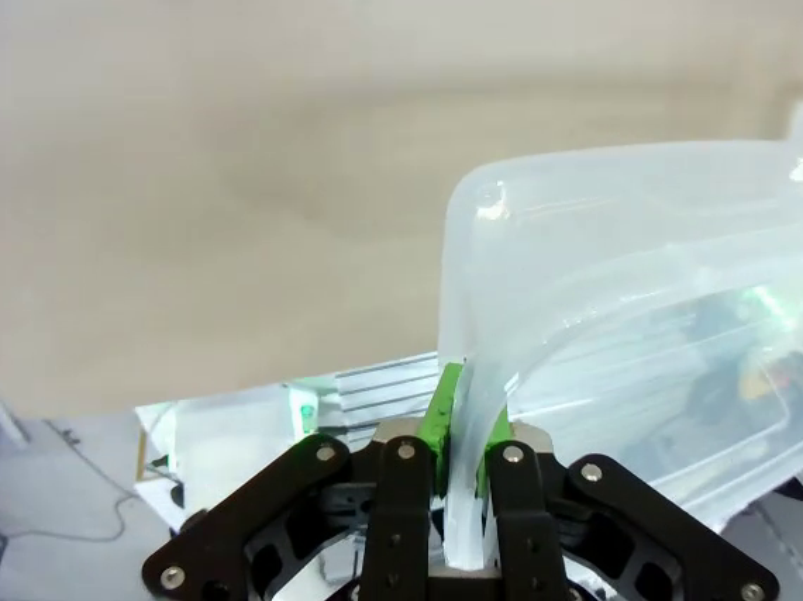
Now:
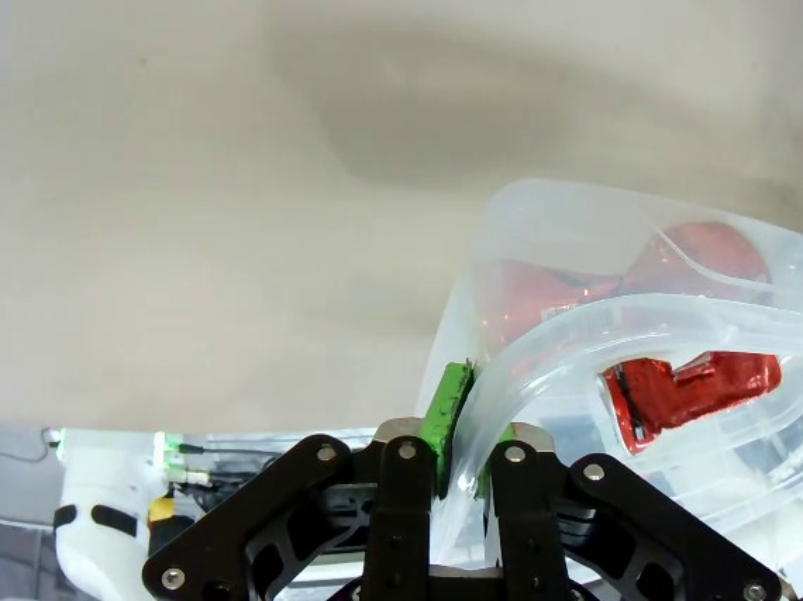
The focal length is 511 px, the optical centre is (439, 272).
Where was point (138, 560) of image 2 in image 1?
hidden
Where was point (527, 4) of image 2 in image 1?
out of view
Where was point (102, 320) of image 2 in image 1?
[272, 196]
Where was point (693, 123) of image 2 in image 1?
out of view
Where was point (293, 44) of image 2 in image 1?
out of view
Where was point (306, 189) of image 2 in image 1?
out of view
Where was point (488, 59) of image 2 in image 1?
out of view
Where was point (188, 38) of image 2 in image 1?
out of view
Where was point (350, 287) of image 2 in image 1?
[566, 114]
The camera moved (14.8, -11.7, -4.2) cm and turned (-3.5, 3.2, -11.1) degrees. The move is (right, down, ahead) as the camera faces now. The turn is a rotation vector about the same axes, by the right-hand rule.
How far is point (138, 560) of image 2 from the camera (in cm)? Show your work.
Match in image 1: hidden, so can't triangulate
Estimated depth ≈ 41.9 cm
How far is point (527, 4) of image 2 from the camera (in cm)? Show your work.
Match in image 1: out of view, so can't triangulate
Estimated depth ≈ 25.5 cm
